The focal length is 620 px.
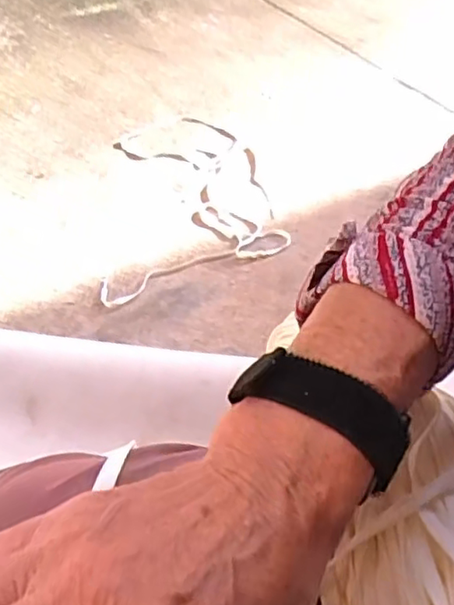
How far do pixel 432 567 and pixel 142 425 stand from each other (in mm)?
548

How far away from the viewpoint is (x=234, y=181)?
1.23m

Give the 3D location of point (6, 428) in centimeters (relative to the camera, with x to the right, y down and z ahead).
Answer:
(-27.8, 15.9, 78.1)

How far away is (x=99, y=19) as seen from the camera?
1.91m

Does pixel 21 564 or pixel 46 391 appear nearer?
pixel 21 564

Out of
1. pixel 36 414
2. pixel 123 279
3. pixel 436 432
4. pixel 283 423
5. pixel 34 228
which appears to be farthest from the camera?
pixel 34 228

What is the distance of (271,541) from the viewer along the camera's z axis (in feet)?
0.62

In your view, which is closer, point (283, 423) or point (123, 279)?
point (283, 423)

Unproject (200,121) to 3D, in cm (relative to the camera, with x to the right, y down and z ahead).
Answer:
(-6.2, -42.1, 143.2)

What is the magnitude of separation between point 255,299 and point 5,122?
2.564 ft

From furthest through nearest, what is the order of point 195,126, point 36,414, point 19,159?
point 195,126
point 19,159
point 36,414

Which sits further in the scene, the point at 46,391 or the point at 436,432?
the point at 46,391

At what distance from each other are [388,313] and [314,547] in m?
0.09

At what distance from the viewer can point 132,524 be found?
18.9cm

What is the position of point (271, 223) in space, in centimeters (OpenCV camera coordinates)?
(8.1, -14.3, 112.8)

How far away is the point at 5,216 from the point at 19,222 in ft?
0.10

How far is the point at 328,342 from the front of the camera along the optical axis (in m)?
0.23

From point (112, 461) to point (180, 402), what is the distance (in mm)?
478

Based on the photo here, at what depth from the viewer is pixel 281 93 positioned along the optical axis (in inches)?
60.52

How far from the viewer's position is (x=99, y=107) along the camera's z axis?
1.44m

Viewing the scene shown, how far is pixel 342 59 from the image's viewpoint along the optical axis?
173.4 cm

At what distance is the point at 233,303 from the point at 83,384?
0.29 meters

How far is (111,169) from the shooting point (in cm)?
126.0
